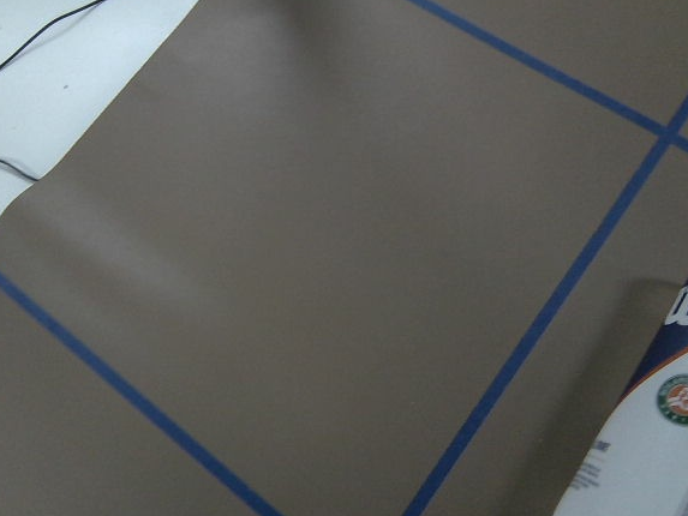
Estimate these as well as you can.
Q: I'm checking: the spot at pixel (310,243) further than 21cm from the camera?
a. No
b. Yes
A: b
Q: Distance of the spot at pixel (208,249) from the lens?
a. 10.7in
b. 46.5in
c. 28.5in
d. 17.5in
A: d
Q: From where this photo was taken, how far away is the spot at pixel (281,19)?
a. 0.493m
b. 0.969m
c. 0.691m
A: a
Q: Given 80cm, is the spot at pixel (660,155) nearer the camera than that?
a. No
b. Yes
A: b
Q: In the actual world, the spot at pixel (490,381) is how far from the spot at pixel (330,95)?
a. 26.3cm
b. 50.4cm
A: a
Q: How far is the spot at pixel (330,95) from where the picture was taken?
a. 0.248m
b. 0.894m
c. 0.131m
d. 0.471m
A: d
